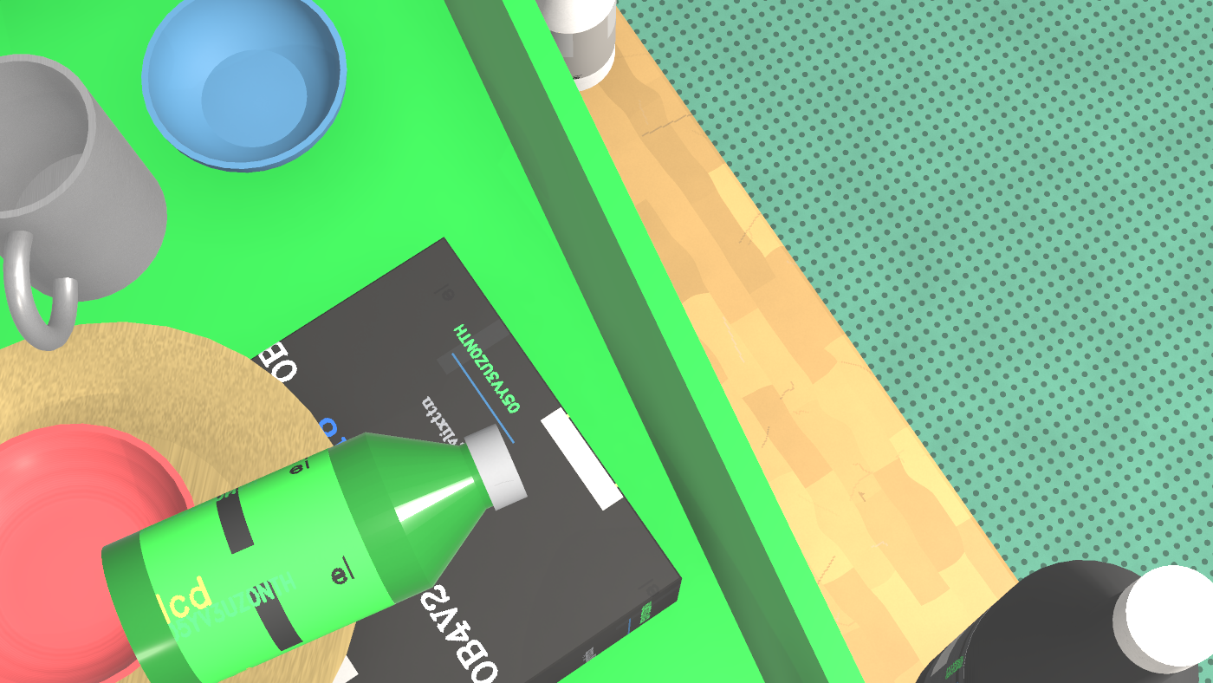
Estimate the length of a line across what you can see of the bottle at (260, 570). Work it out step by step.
Real size ≈ 15.1 cm
Edge pixels: (123, 630), (511, 461)
Size in the image = √((511 - 123)² + (630 - 461)²) = 423 px
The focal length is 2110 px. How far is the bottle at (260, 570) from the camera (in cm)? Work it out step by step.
Depth = focal length · real size / size in the image = 2110 · 15.1 / 423 = 75.3 cm
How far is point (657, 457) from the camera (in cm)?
94.5
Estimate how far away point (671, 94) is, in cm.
99.8
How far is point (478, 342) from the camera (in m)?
0.898
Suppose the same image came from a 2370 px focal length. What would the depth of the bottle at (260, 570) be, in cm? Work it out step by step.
Depth = focal length · real size / size in the image = 2370 · 15.1 / 423 = 84.6 cm
